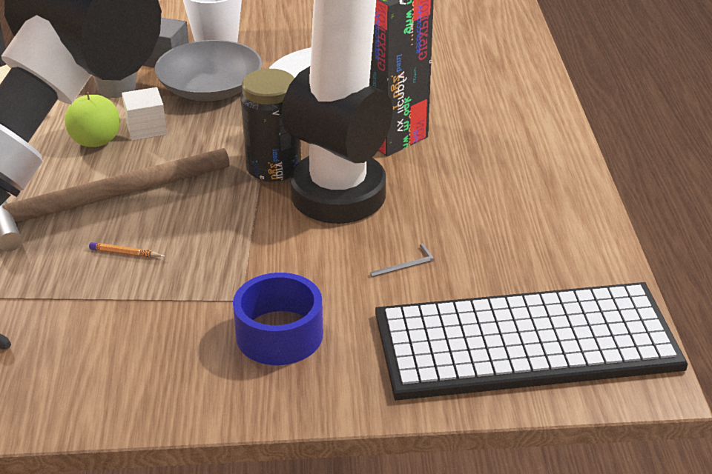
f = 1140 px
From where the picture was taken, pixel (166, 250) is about 4.3 ft away.
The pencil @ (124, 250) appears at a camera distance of 4.3 ft.
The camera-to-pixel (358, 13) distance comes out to 4.1 ft.
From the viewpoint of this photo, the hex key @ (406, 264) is 4.2 ft away.
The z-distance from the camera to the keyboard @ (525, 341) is 3.9 ft.
